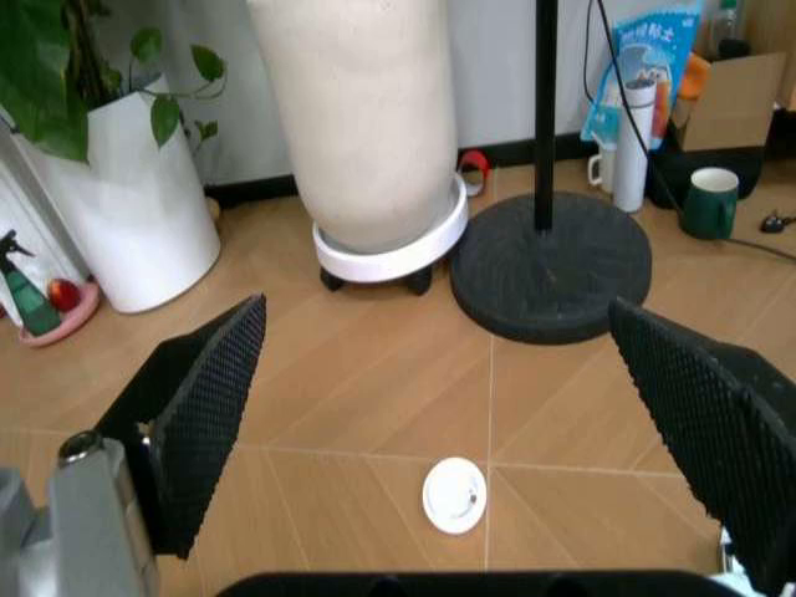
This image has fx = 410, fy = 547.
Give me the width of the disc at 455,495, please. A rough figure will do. 10 centimeters
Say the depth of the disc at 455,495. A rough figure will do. 61 centimeters
